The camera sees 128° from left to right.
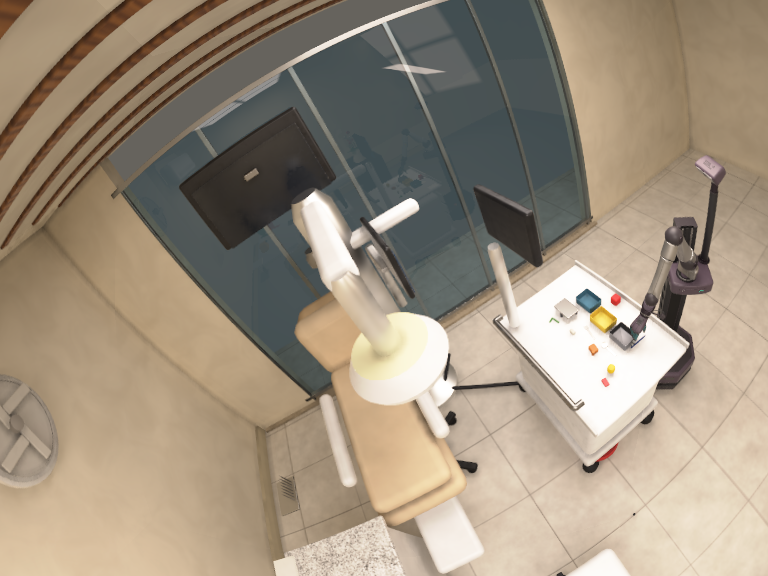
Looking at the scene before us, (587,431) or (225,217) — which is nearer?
(587,431)

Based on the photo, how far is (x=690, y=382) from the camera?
182.7 cm

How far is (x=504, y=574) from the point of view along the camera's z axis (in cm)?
160.1

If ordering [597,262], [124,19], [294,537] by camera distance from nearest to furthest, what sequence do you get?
[124,19]
[294,537]
[597,262]

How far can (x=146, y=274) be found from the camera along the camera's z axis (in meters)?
2.236

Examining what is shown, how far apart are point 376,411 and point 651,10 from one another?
5251 millimetres

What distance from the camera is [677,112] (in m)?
3.103

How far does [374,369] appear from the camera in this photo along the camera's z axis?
1.374 metres

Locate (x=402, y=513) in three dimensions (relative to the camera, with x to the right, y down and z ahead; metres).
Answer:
(0.101, 1.235, 1.596)

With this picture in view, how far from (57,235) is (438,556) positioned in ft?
11.359

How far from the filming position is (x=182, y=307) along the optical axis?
2477mm

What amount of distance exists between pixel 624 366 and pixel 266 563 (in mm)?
2967

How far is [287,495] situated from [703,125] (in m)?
6.519

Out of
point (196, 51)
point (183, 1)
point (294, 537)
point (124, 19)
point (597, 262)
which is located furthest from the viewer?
point (597, 262)

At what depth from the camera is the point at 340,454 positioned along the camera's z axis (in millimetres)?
1836

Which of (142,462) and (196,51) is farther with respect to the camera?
(142,462)

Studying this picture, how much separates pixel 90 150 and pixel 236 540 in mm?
2879

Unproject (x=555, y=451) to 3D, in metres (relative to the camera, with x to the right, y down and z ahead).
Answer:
(1.251, 1.193, 2.089)

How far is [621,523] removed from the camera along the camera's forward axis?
1474 mm

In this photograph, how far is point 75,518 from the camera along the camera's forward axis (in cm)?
96.7

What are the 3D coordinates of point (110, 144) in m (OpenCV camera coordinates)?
(-1.788, -0.938, 1.599)

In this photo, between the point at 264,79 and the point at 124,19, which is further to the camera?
the point at 264,79

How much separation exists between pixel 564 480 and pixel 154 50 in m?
3.244
